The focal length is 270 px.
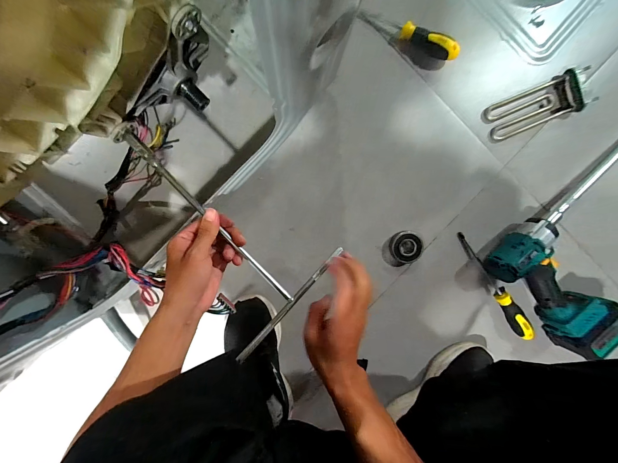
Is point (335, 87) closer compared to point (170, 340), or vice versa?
point (170, 340)

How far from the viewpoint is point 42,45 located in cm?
15.2

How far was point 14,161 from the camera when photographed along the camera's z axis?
21.2 cm

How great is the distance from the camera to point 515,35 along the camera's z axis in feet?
1.57

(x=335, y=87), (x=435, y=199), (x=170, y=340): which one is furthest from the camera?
(x=435, y=199)

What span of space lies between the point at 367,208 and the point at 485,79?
316 millimetres

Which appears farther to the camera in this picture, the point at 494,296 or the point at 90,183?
the point at 494,296

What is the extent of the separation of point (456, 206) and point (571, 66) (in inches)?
12.11

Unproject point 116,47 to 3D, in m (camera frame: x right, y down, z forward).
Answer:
(-0.139, -0.132, 0.192)

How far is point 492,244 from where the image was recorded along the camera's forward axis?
1.669ft

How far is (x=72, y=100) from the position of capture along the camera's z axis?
20.8 cm

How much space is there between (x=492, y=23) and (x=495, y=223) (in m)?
0.36

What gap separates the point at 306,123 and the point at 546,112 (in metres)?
0.44

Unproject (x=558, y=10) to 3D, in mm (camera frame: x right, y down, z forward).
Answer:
(433, -383, 463)

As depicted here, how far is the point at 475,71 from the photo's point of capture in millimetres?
489

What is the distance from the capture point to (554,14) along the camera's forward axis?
0.47m

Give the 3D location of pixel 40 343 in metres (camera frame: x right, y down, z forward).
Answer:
(-0.247, 0.103, 0.246)

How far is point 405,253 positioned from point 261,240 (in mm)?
272

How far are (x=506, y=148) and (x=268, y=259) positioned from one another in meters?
0.49

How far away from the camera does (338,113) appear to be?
47.3cm

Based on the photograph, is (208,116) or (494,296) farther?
(494,296)

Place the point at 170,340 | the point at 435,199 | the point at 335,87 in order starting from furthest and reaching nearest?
the point at 435,199, the point at 335,87, the point at 170,340

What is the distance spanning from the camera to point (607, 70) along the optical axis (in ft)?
1.60
